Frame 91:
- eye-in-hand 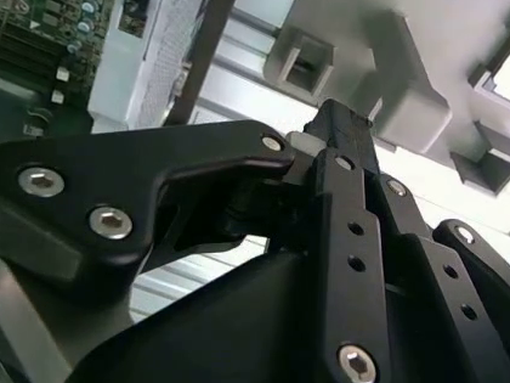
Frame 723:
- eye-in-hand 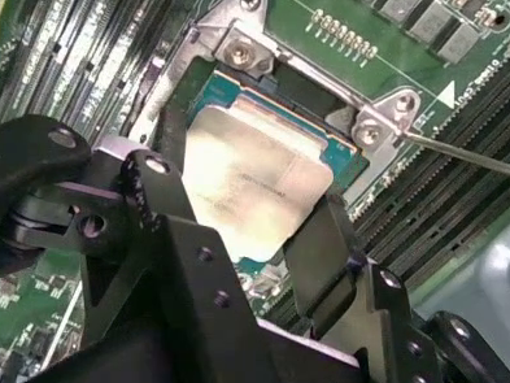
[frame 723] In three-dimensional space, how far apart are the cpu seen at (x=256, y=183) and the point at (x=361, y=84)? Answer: 2 inches
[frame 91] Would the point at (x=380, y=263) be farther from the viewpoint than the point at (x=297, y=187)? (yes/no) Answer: No
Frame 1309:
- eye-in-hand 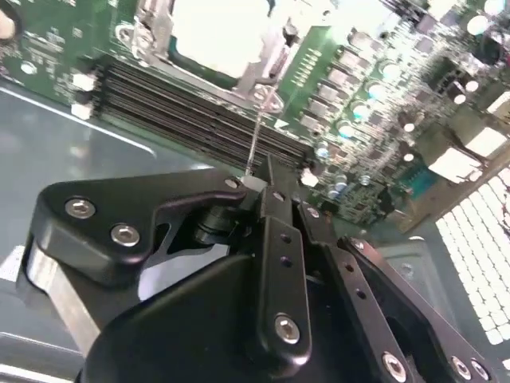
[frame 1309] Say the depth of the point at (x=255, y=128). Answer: 8 inches
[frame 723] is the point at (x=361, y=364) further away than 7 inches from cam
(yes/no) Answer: No
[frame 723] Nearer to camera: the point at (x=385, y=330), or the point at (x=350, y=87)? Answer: The point at (x=385, y=330)
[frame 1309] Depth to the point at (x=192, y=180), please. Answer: 4 inches
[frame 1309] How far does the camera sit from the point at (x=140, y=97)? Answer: 8 inches
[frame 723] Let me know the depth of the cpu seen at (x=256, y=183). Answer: 6 inches
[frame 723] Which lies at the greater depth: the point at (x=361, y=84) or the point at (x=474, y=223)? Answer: The point at (x=474, y=223)
